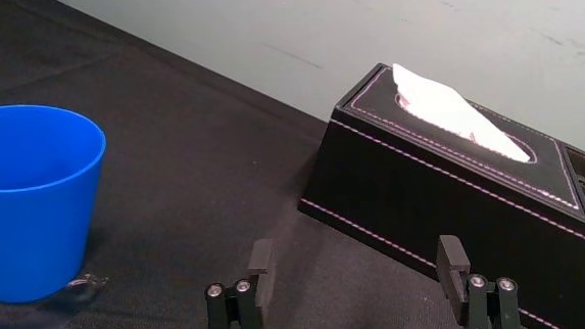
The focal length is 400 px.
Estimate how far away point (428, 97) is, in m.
0.303
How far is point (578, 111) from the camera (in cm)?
58.6
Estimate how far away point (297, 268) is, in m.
0.267
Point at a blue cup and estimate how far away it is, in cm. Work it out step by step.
Location: (53, 147)
Edges: (53, 107), (53, 292)
Apparent span = 292 - 107 = 185 px
Real span: about 9.4 cm
Distance from the camera = focal length * real span / apparent span = 400 * 9.4 / 185 = 20.3 cm
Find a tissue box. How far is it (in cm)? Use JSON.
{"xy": [558, 222], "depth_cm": 24.5}
